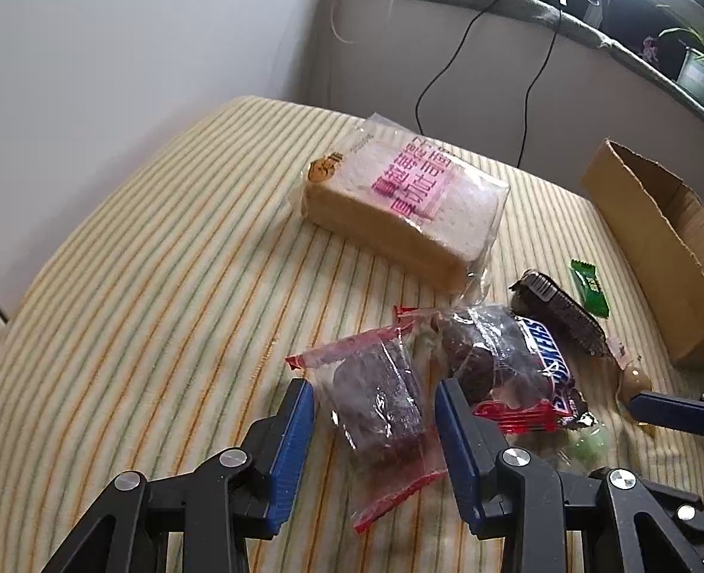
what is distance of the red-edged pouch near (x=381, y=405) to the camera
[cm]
12.1 centimeters
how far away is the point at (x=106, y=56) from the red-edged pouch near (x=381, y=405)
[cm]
26.4 centimeters
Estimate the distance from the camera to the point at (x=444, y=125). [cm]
59.7 centimeters
